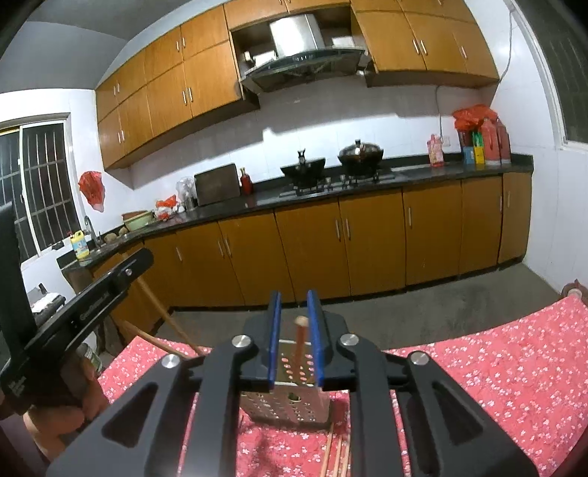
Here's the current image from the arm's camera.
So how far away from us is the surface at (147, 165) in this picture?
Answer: Close to 2.00 metres.
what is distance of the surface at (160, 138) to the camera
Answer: It's about 1.61 metres away.
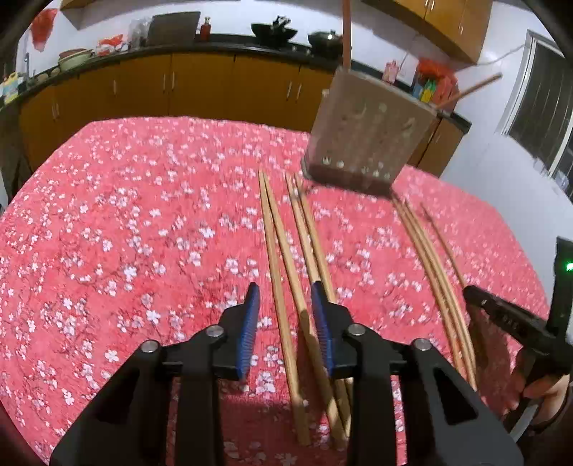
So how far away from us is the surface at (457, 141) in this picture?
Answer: Close to 1.42 metres.
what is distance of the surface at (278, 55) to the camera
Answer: It's about 0.95 metres away.
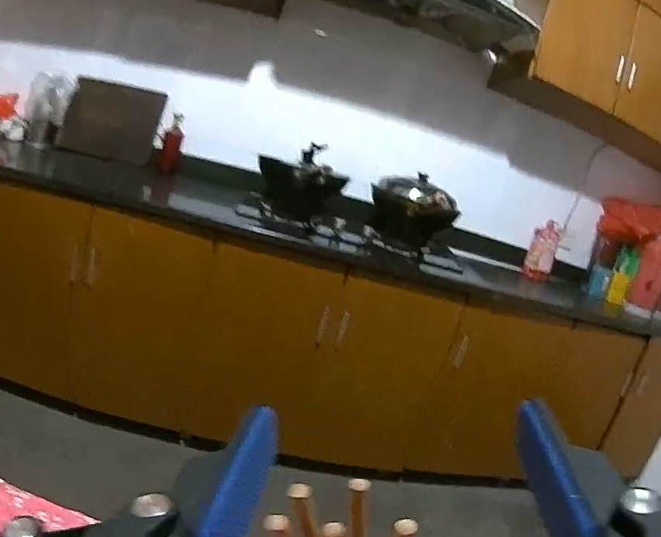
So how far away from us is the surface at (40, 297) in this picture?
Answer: Close to 1.30 metres.
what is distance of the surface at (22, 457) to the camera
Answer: It's about 1.14 metres away.
